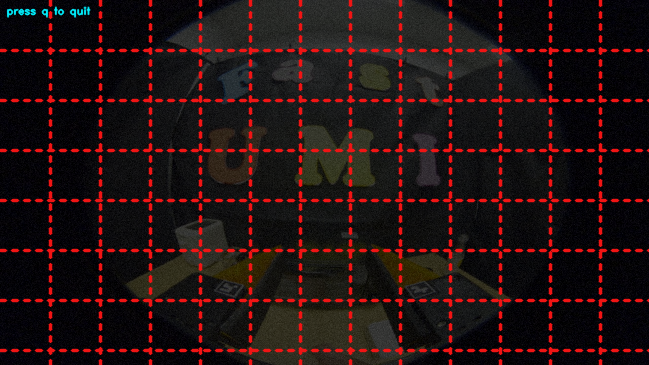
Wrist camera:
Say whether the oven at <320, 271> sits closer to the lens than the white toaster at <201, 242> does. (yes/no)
yes
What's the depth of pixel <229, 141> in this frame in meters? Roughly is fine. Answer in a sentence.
The camera is 0.65 m from pixel <229, 141>.
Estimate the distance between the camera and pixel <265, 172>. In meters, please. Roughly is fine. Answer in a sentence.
It's roughly 0.67 m from the lens.
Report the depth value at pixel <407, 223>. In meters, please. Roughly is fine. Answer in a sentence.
That's 0.71 m.
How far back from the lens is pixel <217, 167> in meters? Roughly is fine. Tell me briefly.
Roughly 0.64 m.
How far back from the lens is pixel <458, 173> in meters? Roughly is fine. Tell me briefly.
0.74 m or so.
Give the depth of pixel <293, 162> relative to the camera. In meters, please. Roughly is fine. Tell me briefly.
0.69 m, roughly.
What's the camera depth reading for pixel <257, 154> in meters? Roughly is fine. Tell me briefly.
Around 0.67 m.
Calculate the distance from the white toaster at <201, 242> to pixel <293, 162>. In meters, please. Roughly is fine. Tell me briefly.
Around 0.53 m, point to point.
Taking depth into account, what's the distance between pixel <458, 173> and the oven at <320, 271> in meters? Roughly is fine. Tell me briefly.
~0.96 m
